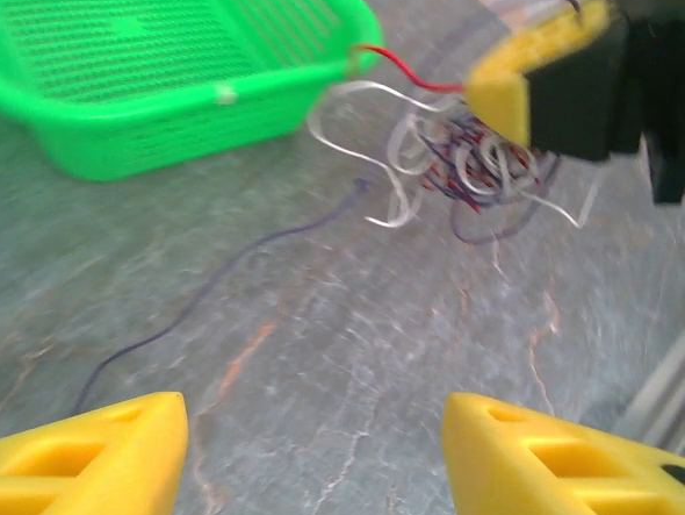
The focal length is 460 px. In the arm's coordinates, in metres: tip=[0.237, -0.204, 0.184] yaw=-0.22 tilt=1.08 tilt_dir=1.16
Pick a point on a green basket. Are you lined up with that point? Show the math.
Green basket: pixel (136, 68)
Where the gripper would land, going straight down: (207, 496)
Offset right in the image ≈ -0.094 m
Offset up in the image ≈ 0.300 m
Image right, in the arm's axes = (cos(yaw), sin(yaw)) = (cos(-0.22), sin(-0.22)) = (0.976, -0.218)
Image up, in the arm's axes = (-sin(yaw), cos(yaw)) = (0.218, 0.976)
Move = offset right × image right + offset up × image up = -0.094 × (0.976, -0.218) + 0.300 × (0.218, 0.976) = (-0.026, 0.313) m
Target = tip + move = (0.237, -0.204) + (-0.026, 0.313) = (0.211, 0.109) m
Length of the move = √((-0.026)² + 0.313²) = 0.314 m
Lined up (within 0.02 m)? 0.314 ≥ 0.02, so no
